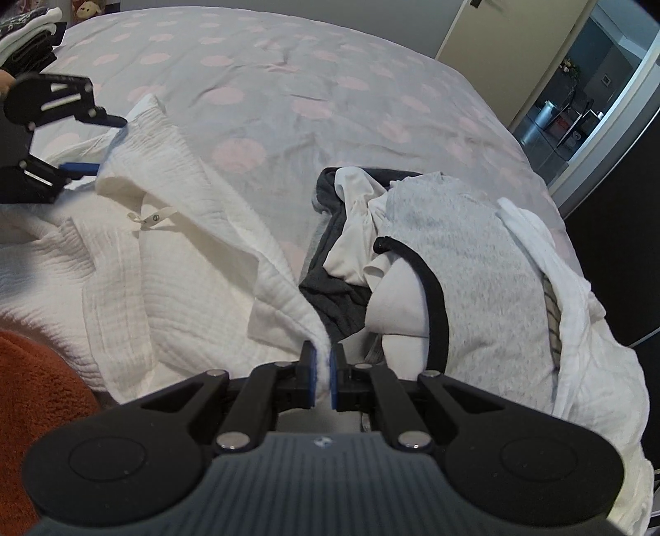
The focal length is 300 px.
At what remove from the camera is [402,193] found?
28.5 centimetres

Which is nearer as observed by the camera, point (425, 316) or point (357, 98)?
point (425, 316)

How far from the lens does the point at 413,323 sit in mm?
182

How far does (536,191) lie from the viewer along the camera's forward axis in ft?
1.781

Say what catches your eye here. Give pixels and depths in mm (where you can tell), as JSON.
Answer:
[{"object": "white crinkled garment", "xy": [173, 264]}, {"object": "doorway", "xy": [578, 103]}, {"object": "bed cover", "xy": [288, 83], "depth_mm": 485}, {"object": "orange sleeve", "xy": [37, 396]}]

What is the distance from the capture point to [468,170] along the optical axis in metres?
0.481

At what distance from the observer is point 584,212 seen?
1156 millimetres

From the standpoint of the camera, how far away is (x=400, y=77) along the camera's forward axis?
0.662 meters

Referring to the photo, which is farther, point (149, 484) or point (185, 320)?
point (185, 320)

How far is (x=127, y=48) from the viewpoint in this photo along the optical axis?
0.479m

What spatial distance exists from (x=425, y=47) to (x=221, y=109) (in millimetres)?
1699

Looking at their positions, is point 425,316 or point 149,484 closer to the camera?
point 149,484

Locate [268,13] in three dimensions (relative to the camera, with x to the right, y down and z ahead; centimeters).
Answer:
(-20.2, -96.6, 81.2)

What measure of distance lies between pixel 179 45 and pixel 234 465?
0.814m

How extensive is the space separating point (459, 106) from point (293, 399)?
0.836m

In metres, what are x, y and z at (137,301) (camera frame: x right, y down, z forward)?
(-0.110, 0.014, 0.160)

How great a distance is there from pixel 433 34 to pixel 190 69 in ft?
5.359

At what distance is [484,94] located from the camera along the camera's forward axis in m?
1.552
